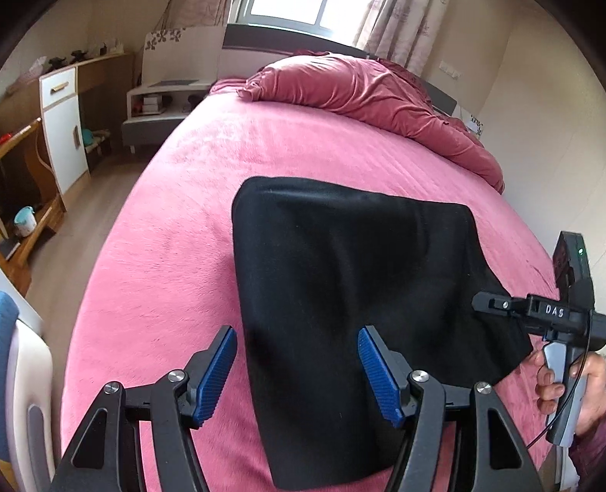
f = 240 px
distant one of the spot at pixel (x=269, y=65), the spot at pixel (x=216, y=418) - The spot at pixel (x=269, y=65).
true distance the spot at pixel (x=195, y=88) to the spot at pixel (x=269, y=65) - 632 millimeters.
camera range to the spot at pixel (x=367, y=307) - 159 millimeters.
